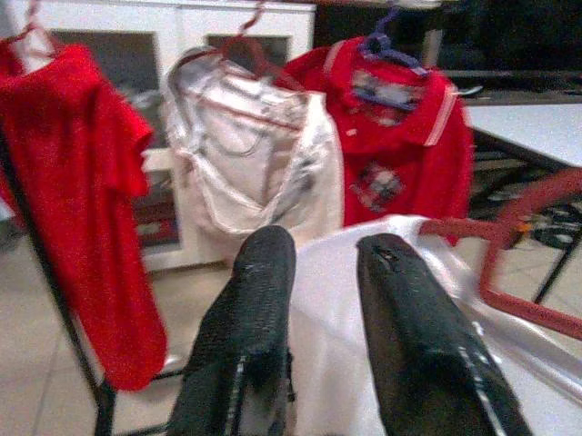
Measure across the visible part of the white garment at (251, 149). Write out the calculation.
True span ≈ 23.7 cm
Edge pixels: (190, 162), (336, 133)
Apparent span = √((336 − 190)² + (162 − 133)²) = 149 px
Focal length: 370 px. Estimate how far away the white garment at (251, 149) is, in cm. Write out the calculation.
Distance = focal length × true span ÷ apparent span = 370 × 23.7 ÷ 149 = 58.9 cm
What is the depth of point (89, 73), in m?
0.453
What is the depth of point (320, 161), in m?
0.563
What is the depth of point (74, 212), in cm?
58.8
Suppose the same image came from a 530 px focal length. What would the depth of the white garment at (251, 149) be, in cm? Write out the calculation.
Distance = focal length × true span ÷ apparent span = 530 × 23.7 ÷ 149 = 84.3 cm
